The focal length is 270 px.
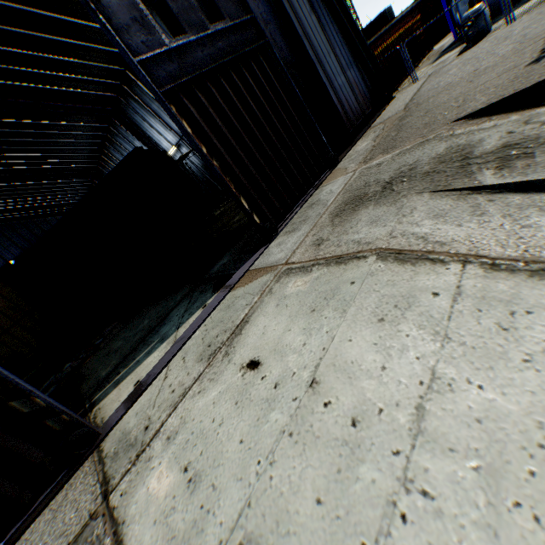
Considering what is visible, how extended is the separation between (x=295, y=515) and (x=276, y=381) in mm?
1297

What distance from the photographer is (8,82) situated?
16.5 m

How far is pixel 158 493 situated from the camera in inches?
122

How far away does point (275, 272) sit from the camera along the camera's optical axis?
19.2ft

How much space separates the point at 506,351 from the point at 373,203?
12.0 feet

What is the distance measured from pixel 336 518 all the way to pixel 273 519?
52 centimetres

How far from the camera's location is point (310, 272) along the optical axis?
4891mm

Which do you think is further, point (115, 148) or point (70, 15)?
point (115, 148)

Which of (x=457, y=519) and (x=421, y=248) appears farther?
(x=421, y=248)

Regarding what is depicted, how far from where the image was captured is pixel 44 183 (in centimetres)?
3131

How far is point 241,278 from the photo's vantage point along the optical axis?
6875 millimetres

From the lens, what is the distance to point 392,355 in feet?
9.37

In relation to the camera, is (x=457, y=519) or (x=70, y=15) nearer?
(x=457, y=519)

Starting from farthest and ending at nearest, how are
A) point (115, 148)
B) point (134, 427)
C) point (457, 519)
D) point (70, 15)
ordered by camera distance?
1. point (115, 148)
2. point (70, 15)
3. point (134, 427)
4. point (457, 519)

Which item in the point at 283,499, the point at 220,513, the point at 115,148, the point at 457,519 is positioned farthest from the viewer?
the point at 115,148

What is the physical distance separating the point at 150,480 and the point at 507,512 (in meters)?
3.55

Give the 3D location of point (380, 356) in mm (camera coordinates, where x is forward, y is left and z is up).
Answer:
(2900, -1147, -893)

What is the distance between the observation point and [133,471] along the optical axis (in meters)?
3.68

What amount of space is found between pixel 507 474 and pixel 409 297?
5.82 ft

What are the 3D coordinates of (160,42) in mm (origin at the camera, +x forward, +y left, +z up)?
(6348, 2608, 5366)

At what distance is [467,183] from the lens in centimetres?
437

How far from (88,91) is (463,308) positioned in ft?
83.9

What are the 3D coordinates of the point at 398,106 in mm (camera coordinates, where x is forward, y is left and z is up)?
(11031, -5119, 6705)
